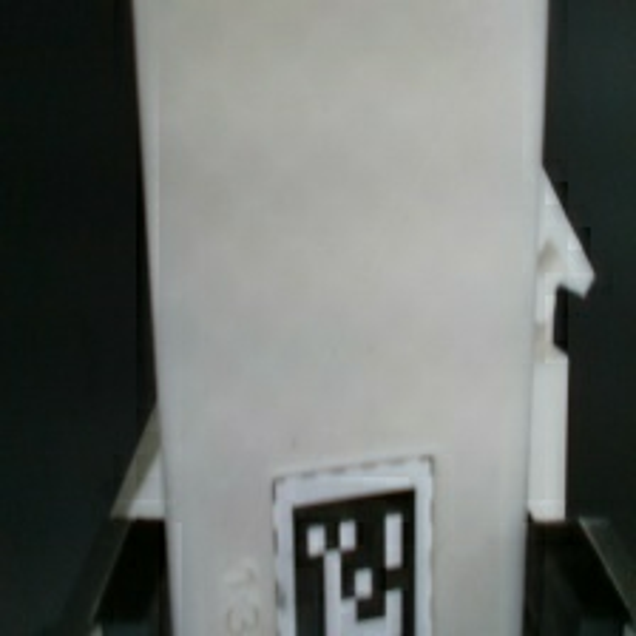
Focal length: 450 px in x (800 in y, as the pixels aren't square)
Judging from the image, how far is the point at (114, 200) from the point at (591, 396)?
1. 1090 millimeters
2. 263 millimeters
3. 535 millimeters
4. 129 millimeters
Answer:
2
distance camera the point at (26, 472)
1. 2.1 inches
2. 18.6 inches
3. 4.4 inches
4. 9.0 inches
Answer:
4
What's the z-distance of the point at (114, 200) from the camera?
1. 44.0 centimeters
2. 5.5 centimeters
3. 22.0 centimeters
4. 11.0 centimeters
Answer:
3
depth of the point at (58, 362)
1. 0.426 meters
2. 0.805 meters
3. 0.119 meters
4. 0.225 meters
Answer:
4
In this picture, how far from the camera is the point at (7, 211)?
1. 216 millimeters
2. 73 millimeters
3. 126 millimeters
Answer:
1
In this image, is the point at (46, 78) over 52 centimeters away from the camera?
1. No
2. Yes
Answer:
1
